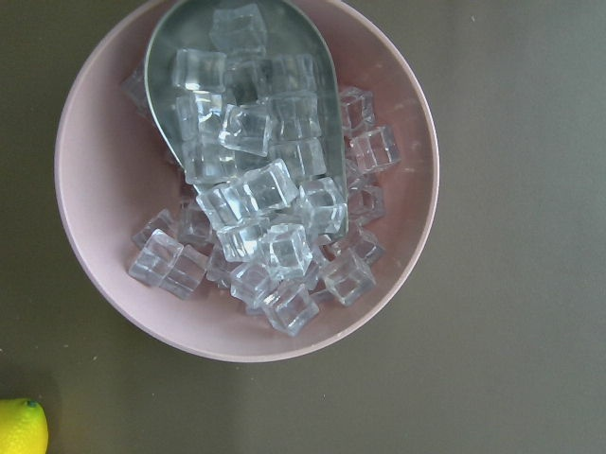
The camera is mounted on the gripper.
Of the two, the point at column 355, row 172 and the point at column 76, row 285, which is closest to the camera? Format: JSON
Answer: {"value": "point at column 355, row 172"}
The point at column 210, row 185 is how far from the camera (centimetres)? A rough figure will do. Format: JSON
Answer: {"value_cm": 24}
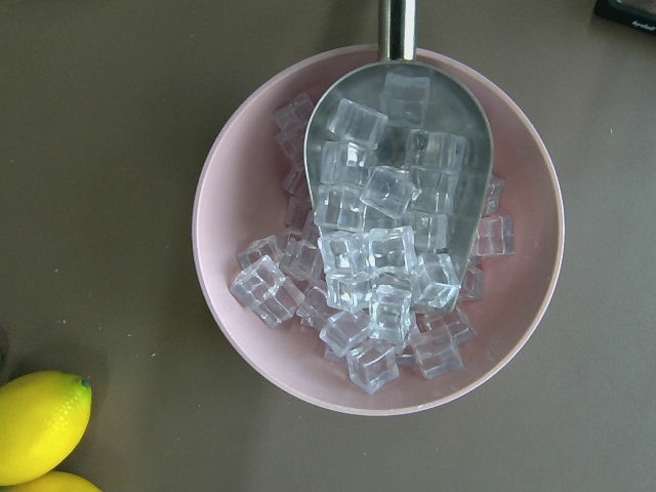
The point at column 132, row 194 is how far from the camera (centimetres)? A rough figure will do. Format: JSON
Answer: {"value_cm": 36}
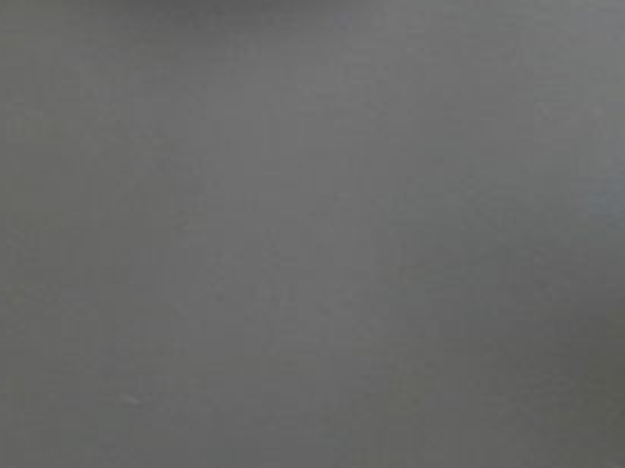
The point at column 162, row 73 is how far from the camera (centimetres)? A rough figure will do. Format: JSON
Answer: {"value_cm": 34}
